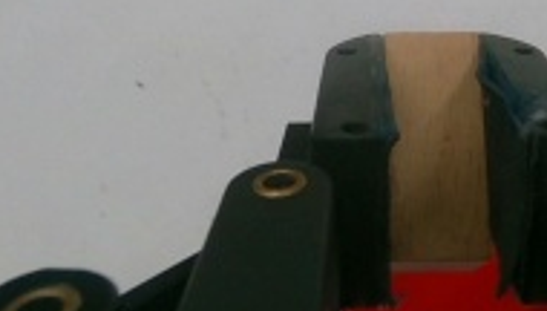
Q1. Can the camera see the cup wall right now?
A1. nope

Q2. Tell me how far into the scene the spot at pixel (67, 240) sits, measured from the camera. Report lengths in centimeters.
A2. Seen from the camera, the spot at pixel (67, 240) lies at a depth of 20.8cm.

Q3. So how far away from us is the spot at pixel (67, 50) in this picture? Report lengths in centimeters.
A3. The camera is separated from the spot at pixel (67, 50) by 23.7cm.

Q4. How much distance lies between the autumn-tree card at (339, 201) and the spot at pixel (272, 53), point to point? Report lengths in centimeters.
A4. I can't see the autumn-tree card here.

